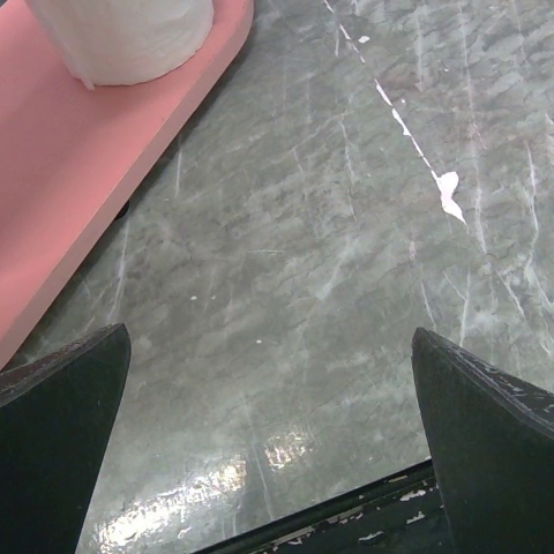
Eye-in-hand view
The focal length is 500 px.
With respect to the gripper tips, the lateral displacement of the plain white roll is 0.087 m to the left.
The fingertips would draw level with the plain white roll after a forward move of 0.196 m.
